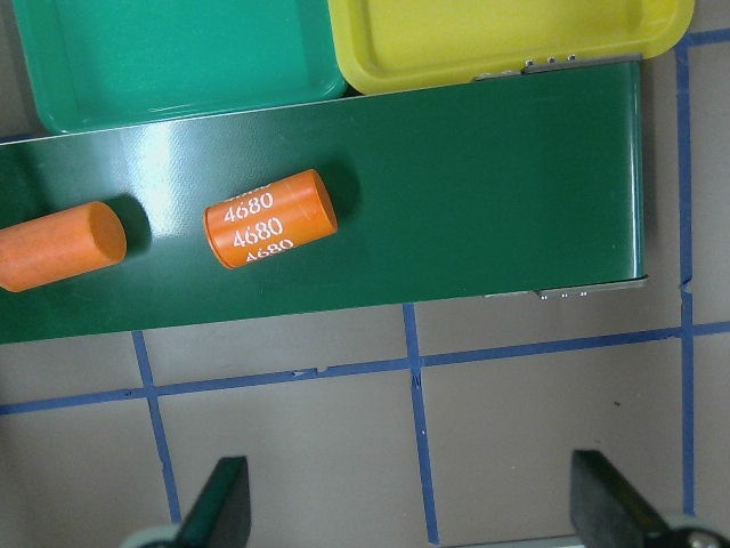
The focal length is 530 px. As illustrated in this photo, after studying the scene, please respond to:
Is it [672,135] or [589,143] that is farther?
[672,135]

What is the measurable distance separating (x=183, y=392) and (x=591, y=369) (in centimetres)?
37.3

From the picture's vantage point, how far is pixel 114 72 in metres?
0.437

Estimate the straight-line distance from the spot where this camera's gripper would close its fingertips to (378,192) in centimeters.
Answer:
24.9

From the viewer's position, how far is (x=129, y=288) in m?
0.400

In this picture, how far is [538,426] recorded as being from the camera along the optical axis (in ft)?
1.598

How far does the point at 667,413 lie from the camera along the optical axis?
1.576 feet

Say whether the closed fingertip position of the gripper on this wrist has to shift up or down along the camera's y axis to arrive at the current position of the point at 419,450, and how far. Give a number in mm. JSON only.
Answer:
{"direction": "down", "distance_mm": 107}

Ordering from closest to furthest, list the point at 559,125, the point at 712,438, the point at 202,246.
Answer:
the point at 559,125 < the point at 202,246 < the point at 712,438

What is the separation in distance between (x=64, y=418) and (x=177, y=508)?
139 millimetres

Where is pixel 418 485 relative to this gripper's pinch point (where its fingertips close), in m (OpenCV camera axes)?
(0.036, 0.143, 0.344)

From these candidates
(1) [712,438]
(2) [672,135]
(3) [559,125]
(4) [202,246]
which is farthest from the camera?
(1) [712,438]

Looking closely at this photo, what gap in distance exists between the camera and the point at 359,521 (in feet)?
1.687

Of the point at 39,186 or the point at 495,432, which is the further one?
the point at 495,432

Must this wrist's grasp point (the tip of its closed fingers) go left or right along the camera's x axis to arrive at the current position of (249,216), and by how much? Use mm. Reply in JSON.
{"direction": "left", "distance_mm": 92}

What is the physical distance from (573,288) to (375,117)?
0.619ft

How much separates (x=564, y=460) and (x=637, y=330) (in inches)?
5.43

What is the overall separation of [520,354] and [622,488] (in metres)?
0.361

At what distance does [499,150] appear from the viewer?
1.218 ft

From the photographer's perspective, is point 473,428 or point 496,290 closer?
point 496,290

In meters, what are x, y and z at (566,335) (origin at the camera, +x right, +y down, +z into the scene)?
(0.176, 0.054, 0.469)

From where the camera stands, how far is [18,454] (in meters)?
0.514

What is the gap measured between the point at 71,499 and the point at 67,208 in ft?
1.018

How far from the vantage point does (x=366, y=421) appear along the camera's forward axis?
1.617 ft

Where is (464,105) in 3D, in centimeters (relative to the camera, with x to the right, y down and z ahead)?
(6.7, -11.6, 36.7)

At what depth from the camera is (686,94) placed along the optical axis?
0.425 metres

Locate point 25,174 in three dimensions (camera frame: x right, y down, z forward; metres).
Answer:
(-0.249, -0.073, 0.384)
